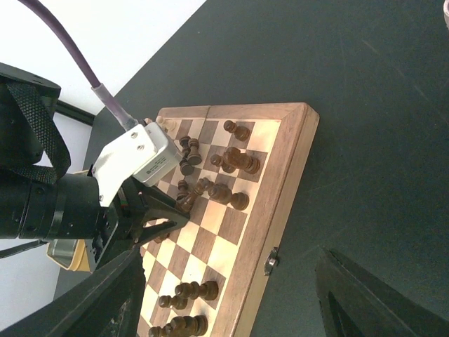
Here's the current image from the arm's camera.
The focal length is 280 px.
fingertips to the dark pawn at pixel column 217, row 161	181 millimetres
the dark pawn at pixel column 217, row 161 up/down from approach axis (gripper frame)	40 millimetres down
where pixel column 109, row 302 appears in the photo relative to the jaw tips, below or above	below
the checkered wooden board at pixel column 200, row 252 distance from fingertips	198 millimetres
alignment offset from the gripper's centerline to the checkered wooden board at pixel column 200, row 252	28 millimetres to the left / 130 millimetres down
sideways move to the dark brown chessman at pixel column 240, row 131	13 millimetres to the right
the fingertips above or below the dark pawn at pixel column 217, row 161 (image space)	below
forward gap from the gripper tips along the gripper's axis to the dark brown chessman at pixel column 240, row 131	199 millimetres
